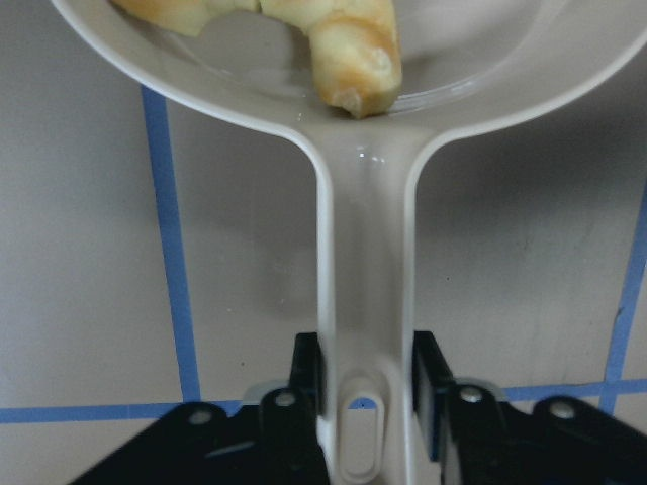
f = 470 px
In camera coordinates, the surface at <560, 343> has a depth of 26.0 centimeters.
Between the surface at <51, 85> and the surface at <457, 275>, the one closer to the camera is the surface at <51, 85>.
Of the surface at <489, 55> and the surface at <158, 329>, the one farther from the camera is the surface at <158, 329>.
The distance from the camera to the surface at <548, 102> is 14.5 centimeters.
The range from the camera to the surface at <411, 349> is 14.7 centimeters.
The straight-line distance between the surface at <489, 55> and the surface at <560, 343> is 16.0 centimeters.
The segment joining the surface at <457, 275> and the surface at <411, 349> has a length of 10.5 centimeters.
